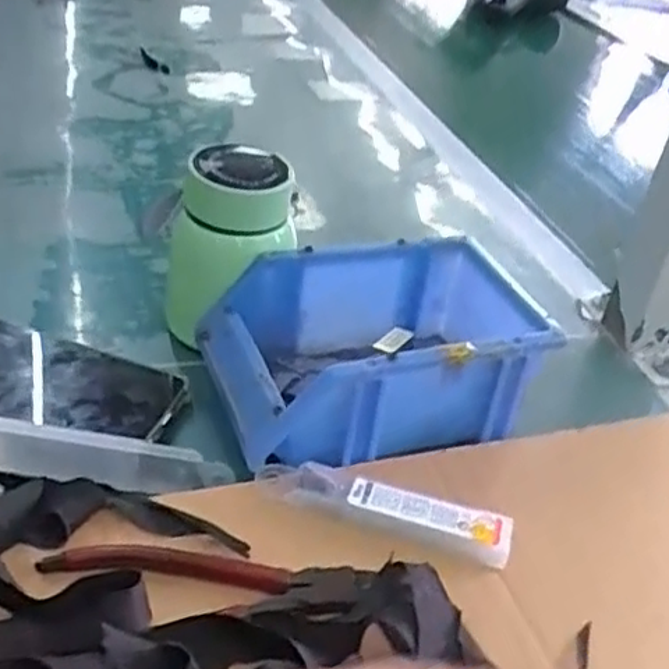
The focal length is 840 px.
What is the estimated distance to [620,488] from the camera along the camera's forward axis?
482mm

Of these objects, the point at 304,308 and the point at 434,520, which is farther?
the point at 304,308

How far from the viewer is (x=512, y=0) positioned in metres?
1.570

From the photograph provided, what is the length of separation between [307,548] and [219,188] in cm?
20.7

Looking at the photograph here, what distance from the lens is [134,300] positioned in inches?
22.45

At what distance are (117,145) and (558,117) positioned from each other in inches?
82.18

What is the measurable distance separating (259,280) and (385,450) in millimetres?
131

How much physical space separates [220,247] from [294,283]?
0.163ft

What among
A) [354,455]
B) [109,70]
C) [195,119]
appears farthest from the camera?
[109,70]

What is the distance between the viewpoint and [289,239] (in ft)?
1.778

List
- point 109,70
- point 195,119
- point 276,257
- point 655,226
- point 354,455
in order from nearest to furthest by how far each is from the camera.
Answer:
point 354,455 < point 276,257 < point 655,226 < point 195,119 < point 109,70

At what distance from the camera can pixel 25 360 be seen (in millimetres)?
486

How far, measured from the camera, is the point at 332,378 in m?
0.411

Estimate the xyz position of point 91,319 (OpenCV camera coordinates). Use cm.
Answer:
(-16.2, -1.0, 55.8)

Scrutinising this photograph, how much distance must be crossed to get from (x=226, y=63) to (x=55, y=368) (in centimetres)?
85.1

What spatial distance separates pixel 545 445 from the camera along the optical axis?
48.2 centimetres

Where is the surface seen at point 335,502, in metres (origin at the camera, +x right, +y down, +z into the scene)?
(0.000, 0.081, 0.410)

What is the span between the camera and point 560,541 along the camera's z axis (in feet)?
1.563

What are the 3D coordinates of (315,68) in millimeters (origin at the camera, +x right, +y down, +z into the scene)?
(-32, -445, 1394)

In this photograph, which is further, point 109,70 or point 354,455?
point 109,70

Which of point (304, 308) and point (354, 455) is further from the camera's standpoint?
point (304, 308)

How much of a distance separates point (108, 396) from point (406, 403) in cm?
16.9

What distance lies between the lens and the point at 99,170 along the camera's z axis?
0.766 m
